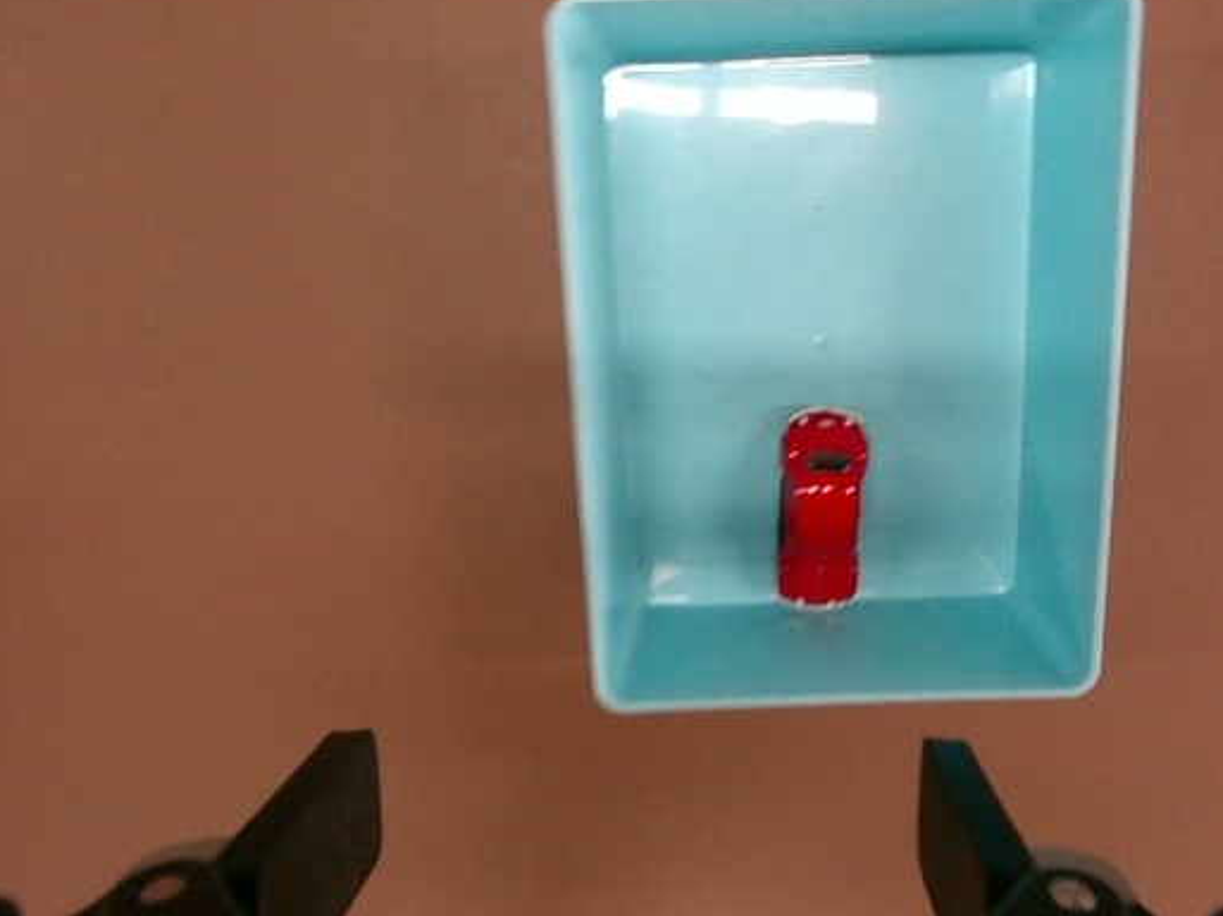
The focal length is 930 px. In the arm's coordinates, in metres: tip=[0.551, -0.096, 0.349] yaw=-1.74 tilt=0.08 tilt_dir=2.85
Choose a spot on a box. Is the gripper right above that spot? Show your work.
Box: pixel (575, 327)
Where the gripper would land: (698, 410)
Offset right in the picture ~ -0.052 m
Offset up in the picture ~ 0.054 m
Picture right, in the arm's axes = (cos(yaw), sin(yaw)) = (cos(-1.74), sin(-1.74)) = (-0.168, -0.986)
Picture up, in the arm's axes = (-sin(yaw), cos(yaw)) = (0.986, -0.168)
Move = offset right * picture right + offset up * picture up = -0.052 * (-0.168, -0.986) + 0.054 * (0.986, -0.168) = (0.062, 0.042) m
New position = tip + move = (0.551, -0.096) + (0.062, 0.042) = (0.613, -0.054) m
Length of the move = sqrt(0.062**2 + 0.042**2) = 0.075 m
Lined up (within 0.02 m)? 0.075 >= 0.02, so no
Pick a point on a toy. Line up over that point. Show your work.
Toy: pixel (826, 506)
Where the gripper would land: (698, 410)
Offset right in the picture ~ 0.065 m
Offset up in the picture ~ -0.040 m
Picture right, in the arm's axes = (cos(yaw), sin(yaw)) = (cos(-1.74), sin(-1.74)) = (-0.168, -0.986)
Picture up, in the arm's axes = (-sin(yaw), cos(yaw)) = (0.986, -0.168)
Move = offset right * picture right + offset up * picture up = 0.065 * (-0.168, -0.986) + (-0.040) * (0.986, -0.168) = (-0.050, -0.057) m
New position = tip + move = (0.551, -0.096) + (-0.050, -0.057) = (0.501, -0.153) m
Length of the move = sqrt((-0.050)**2 + (-0.057)**2) = 0.076 m
Lined up already (within 0.02 m)? 0.076 >= 0.02, so no
